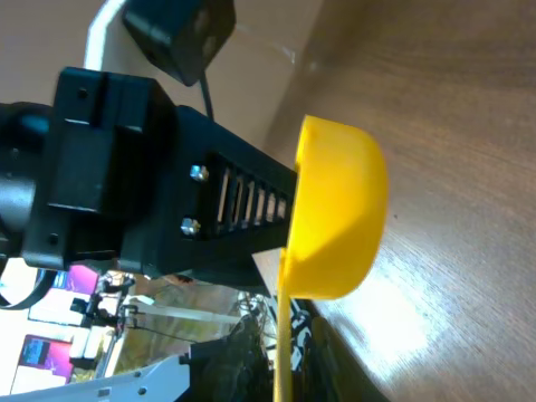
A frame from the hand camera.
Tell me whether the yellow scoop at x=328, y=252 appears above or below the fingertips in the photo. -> above
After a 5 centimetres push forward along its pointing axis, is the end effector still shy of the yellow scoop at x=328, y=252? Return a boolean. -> false
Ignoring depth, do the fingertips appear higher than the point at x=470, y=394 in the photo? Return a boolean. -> true
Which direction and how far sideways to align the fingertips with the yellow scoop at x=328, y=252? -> right 0.5 inches
